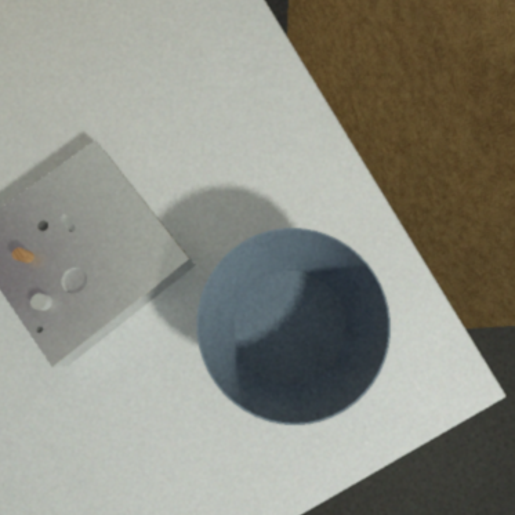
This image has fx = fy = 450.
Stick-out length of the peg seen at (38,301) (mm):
11 millimetres
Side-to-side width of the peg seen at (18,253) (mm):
13 millimetres
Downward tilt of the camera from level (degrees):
79 deg
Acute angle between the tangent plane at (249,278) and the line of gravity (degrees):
14 deg
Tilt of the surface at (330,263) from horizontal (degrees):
78 deg
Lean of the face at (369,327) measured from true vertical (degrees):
12 deg
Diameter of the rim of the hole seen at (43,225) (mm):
11 millimetres
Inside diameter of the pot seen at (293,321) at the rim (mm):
157 millimetres
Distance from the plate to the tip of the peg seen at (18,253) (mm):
17 millimetres
